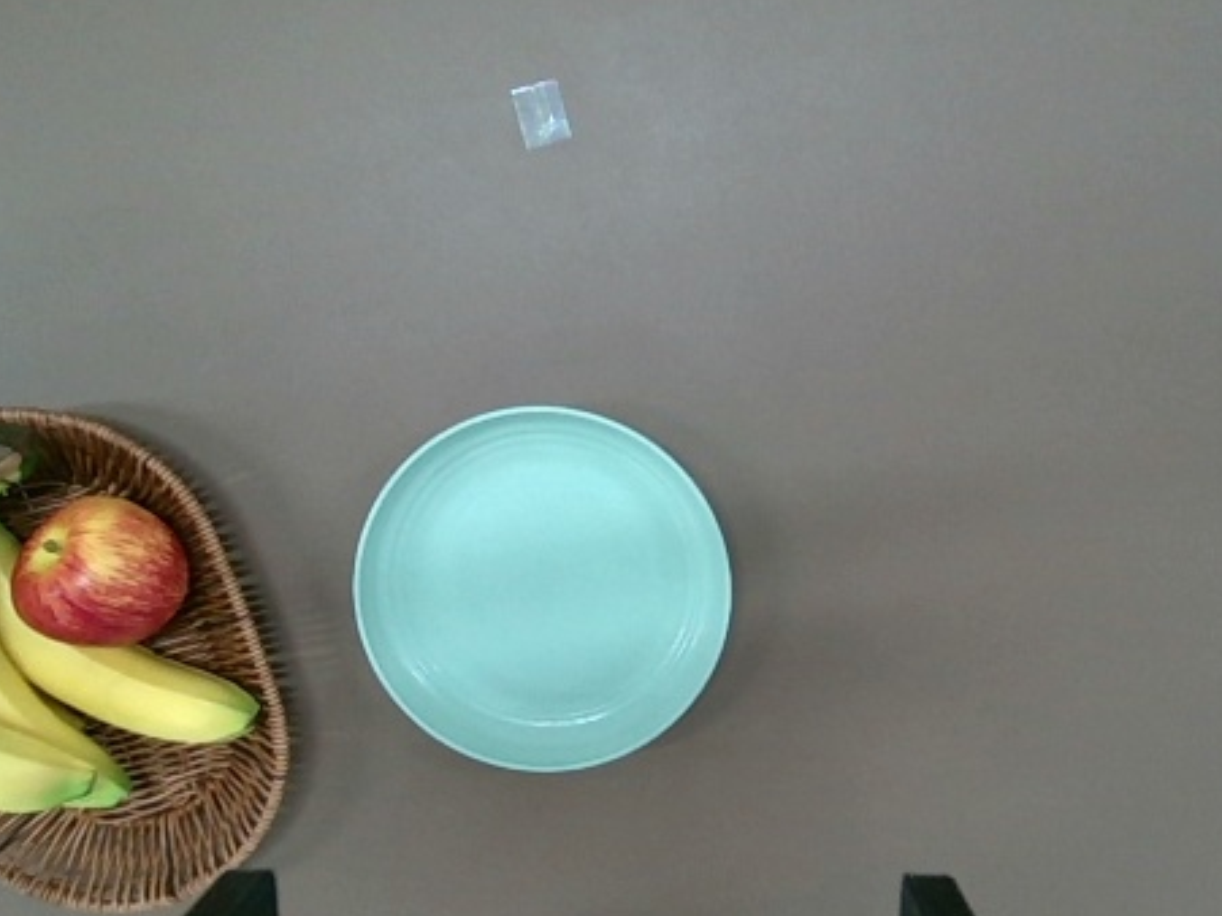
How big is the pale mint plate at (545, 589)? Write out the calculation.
True size ≈ 19.7 cm
Opposite edges: (356, 589), (730, 589)
Size in the image = 730 - 356 = 374 px
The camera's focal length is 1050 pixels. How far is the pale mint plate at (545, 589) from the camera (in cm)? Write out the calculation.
Depth = focal length × true size / size in the image = 1050 × 19.7 / 374 = 55.3 cm
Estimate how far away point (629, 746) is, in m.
0.566
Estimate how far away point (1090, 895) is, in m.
0.612
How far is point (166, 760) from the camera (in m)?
0.582
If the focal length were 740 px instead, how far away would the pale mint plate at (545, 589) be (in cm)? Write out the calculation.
Depth = focal length × true size / size in the image = 740 × 19.7 / 374 = 39.0 cm
